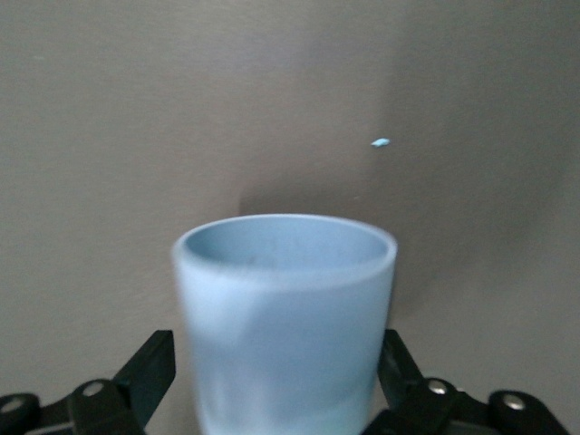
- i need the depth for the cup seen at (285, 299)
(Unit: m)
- 0.102m
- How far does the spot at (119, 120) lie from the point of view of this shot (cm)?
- 16.6cm
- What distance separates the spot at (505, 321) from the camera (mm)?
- 176mm
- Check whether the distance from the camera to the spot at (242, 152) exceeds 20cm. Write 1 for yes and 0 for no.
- 0
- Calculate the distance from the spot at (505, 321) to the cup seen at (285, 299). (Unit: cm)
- 13.5cm
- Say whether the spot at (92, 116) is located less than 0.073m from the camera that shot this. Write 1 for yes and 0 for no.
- 0
